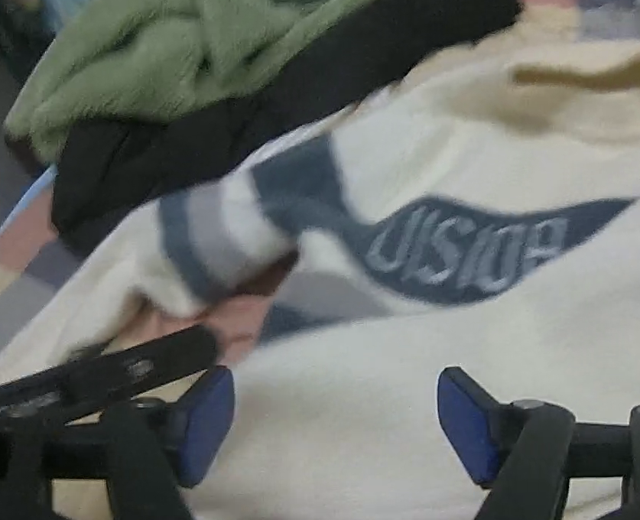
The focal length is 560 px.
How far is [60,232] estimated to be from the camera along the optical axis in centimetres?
64.8

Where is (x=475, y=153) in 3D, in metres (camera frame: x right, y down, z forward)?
(0.127, -0.087, 0.451)

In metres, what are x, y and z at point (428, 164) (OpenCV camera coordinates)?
(0.091, -0.081, 0.471)

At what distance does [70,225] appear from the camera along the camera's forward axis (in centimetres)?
64.2

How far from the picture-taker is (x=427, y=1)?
0.627 meters

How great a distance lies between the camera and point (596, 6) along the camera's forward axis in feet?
1.906

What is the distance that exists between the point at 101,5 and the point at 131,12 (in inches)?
2.66

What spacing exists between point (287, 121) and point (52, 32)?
1.280 meters

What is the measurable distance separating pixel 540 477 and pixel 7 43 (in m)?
1.768

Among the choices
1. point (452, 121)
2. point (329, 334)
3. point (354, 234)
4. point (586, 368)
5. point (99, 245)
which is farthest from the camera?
point (99, 245)

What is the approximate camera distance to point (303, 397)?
32.5cm

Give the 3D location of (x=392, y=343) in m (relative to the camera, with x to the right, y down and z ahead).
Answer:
(0.042, 0.048, 0.324)

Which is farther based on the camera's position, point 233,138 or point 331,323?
point 233,138

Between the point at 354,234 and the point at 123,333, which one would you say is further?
the point at 123,333

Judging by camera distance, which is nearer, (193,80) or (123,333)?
(123,333)

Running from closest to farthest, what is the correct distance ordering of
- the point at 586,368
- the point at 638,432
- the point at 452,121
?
1. the point at 638,432
2. the point at 586,368
3. the point at 452,121

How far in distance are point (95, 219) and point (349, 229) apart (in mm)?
372

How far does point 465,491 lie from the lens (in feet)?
0.821

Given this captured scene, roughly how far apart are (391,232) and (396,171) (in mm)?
98

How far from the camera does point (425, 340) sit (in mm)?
321

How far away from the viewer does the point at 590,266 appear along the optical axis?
0.300 m

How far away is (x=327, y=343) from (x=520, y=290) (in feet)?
0.392

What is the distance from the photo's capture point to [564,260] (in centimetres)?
31.5
